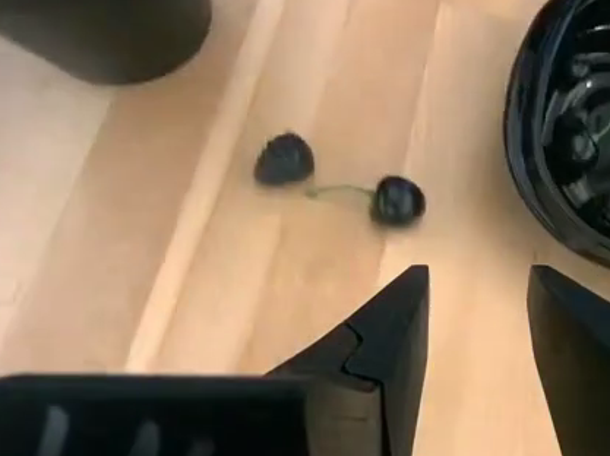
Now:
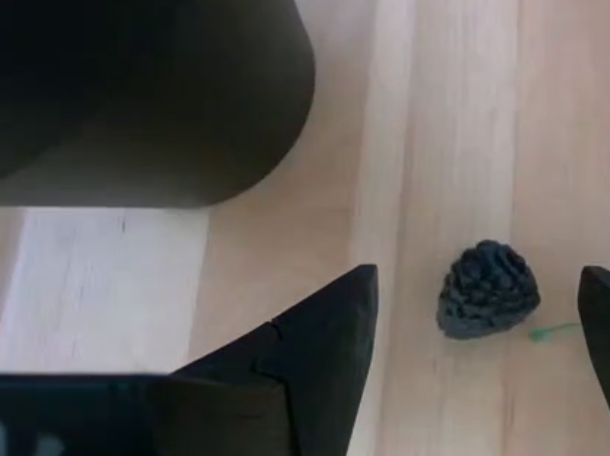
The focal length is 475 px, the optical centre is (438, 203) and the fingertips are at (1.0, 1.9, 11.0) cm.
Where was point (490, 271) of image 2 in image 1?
[291, 151]
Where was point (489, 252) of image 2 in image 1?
[291, 137]
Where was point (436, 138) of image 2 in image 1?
[278, 79]
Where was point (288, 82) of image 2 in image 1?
[194, 20]
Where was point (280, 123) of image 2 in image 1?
[182, 43]
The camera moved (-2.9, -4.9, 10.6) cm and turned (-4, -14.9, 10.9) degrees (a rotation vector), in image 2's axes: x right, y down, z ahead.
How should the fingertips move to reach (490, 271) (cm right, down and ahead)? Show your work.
In image 1: (291, 151)
Lens distortion: small
Without the rotation = (291, 151) rotated by (4, 14.9, -10.9) degrees = (408, 137)
Parallax in y = 137 − 271 = -134 px
Pixels from centre = 137 − 203 = -66 px
Depth = (focal length × move down − pixels from centre × move ahead) / parallax = (475 × (-4.9) − (-66) × 10.6) / (-134) = (-2327.5 − (-699.6)) / (-134) = -1627.9 / (-134) = 12.1 cm
Right of the camera = (x − centre x) × depth / focal length = (490 − 438) × 12.1 / 475 = 1.3 cm
Down from the camera = (y − centre y) × depth / focal length = (271 − 203) × 12.1 / 475 = 1.7 cm
Offset = (right, down, depth) − fingertips = (1.3, 1.7, 12.1) − (1.0, 1.9, 11.0) = (0.3, -0.2, 1.1) cm
Between the fingers? maybe
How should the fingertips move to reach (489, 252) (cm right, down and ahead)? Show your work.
In image 1: (291, 137)
Lens distortion: small
Without the rotation = (291, 137) rotated by (4, 14.9, -10.9) degrees = (405, 123)
Parallax in y = 123 − 252 = -129 px
Pixels from centre = 123 − 203 = -80 px
Depth = (focal length × move down − pixels from centre × move ahead) / parallax = (475 × (-4.9) − (-80) × 10.6) / (-129) = (-2327.5 − (-848)) / (-129) = -1479.5 / (-129) = 11.5 cm
Right of the camera = (x − centre x) × depth / focal length = (489 − 438) × 11.5 / 475 = 1.2 cm
Down from the camera = (y − centre y) × depth / focal length = (252 − 203) × 11.5 / 475 = 1.2 cm
Offset = (right, down, depth) − fingertips = (1.2, 1.2, 11.5) − (1.0, 1.9, 11.0) = (0.2, -0.7, 0.5) cm
Between the fingers? maybe
